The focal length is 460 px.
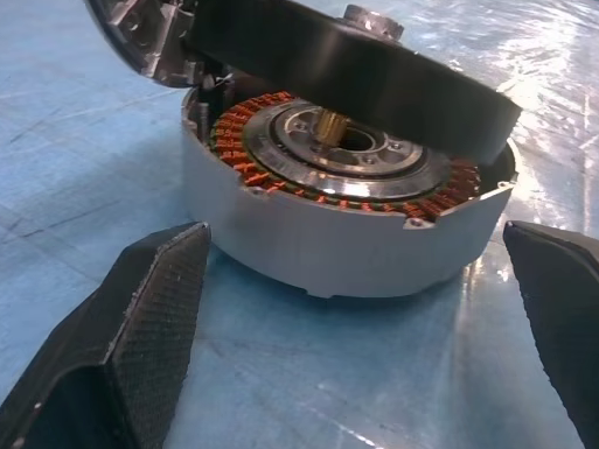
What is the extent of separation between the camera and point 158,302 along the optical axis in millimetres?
74

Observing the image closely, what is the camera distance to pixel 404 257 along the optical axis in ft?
0.339

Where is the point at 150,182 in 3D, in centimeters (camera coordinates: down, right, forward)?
(-1.3, -4.7, 14.7)

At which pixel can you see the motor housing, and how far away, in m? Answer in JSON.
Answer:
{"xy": [333, 237], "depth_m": 0.099}

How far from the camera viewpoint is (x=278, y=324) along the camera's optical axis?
0.108 meters

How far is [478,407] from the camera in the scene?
95 millimetres

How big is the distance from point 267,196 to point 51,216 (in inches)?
2.70

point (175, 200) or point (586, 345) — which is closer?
point (586, 345)

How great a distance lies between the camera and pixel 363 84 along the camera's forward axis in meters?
0.082

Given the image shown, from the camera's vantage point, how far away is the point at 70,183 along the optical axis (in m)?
0.141

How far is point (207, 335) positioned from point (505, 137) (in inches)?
3.12

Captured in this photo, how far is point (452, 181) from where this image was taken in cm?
12.0

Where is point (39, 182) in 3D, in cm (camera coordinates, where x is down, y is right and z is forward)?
(-1.3, -7.8, 13.9)

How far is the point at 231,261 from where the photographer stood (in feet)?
0.406

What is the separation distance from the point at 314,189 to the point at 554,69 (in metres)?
0.288

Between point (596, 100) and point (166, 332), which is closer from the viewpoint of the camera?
point (166, 332)

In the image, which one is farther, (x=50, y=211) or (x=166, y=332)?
(x=50, y=211)

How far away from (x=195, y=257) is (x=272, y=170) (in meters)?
0.029
